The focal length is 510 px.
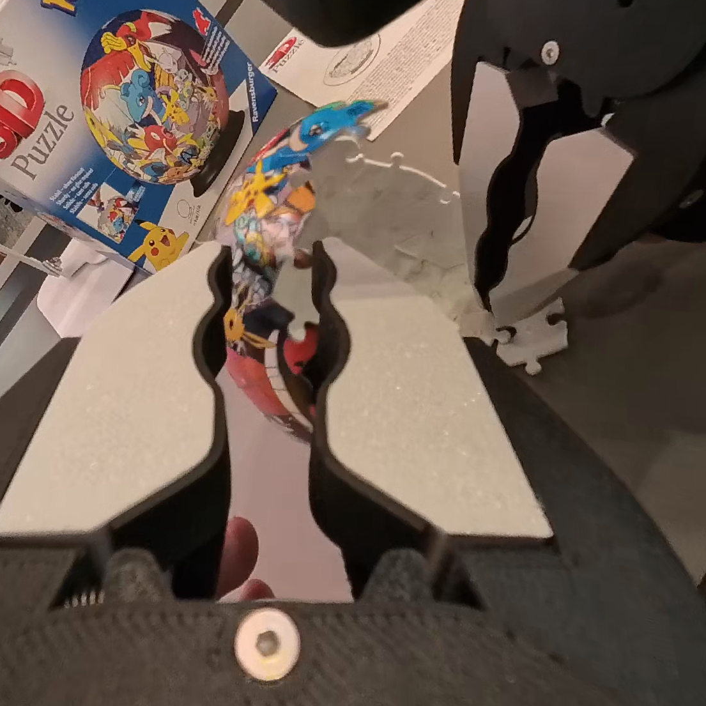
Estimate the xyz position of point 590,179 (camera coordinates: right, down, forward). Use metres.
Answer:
(0.062, -0.049, 0.149)

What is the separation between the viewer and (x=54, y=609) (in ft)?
0.18

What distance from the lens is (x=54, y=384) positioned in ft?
0.25

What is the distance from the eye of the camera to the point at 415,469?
2.95 inches

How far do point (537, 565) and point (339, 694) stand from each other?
0.03 m

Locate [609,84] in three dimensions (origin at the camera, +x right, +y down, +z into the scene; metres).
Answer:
(0.059, -0.066, 0.128)

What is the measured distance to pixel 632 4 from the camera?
11.8cm

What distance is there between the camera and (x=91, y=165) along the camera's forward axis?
1.019 feet

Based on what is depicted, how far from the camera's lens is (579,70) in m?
0.13

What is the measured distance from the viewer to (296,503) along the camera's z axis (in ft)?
0.83

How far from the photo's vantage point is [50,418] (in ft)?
0.24

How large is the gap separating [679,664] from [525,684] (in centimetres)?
1.8

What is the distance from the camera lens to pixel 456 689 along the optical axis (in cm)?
5.3

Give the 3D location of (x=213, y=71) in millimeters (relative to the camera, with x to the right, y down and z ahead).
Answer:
(-110, -218, 359)
